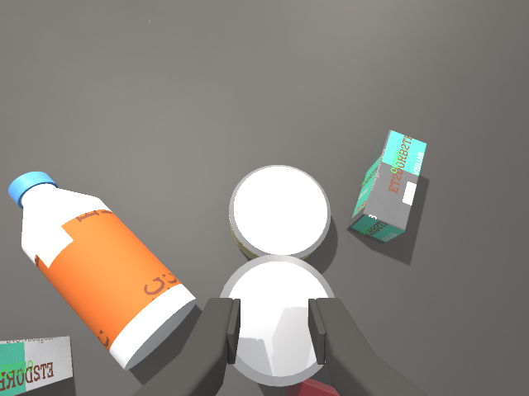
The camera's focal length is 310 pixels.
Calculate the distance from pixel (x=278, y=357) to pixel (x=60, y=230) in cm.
17.0
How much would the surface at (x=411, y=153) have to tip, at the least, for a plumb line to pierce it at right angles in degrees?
0
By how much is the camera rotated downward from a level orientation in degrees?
68
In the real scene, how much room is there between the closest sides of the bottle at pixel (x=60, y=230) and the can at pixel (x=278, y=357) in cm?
2.4
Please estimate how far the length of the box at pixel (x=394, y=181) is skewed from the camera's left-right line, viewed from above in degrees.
67
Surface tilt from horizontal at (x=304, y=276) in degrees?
0
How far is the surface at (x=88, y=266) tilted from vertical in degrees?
88
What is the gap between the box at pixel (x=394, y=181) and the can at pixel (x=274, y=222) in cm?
2.3
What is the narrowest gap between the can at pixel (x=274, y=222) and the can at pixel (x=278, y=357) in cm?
1.6
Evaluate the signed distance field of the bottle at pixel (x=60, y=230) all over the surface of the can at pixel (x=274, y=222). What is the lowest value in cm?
5.2
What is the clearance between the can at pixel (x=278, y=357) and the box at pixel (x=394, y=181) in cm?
8.4
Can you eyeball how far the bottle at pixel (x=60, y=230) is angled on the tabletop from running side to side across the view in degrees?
43
